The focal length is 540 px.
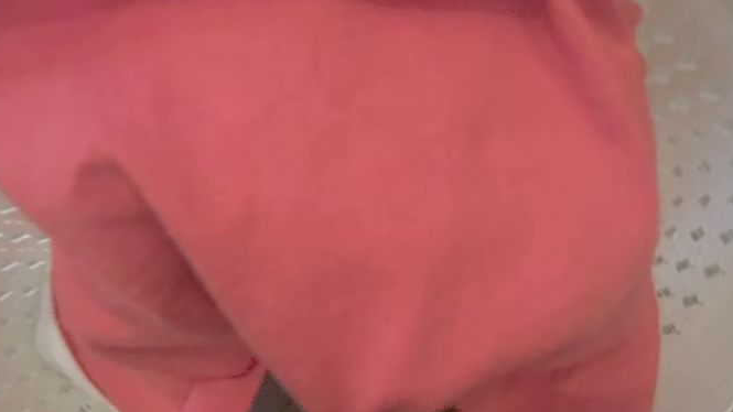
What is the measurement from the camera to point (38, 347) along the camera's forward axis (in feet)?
0.743

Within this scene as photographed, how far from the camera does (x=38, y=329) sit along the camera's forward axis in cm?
22.5

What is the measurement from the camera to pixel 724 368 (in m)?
0.172

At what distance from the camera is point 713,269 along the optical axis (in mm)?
191
